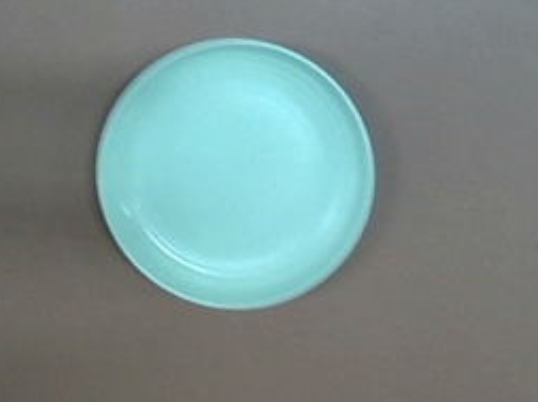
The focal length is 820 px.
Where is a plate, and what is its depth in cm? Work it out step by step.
Position in the image: (237, 171)
Edges: (96, 174), (373, 174)
Span in the image = 373 - 96 = 277 px
Physical span ≈ 19.9 cm
Distance = focal length · physical span / span in the image = 820 · 19.9 / 277 = 58.9 cm
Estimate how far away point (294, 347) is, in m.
0.637
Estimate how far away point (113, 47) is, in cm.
59.9
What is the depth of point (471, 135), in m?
0.608
